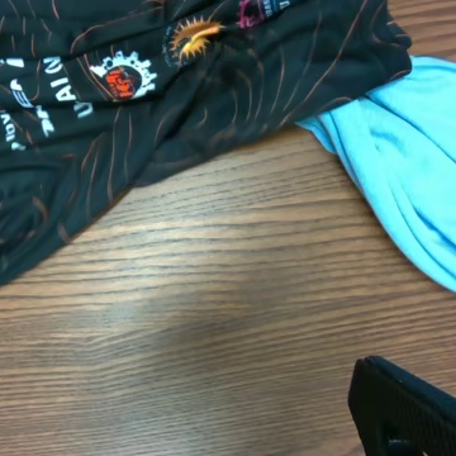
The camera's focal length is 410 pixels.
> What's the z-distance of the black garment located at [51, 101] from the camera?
28.4 centimeters
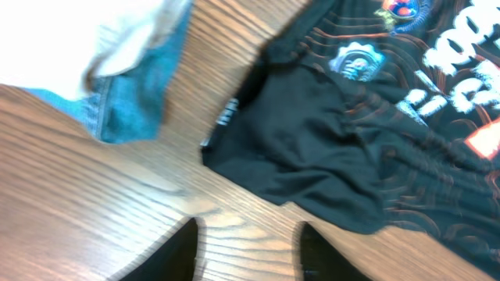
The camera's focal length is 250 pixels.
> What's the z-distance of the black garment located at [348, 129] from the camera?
23.4 centimeters
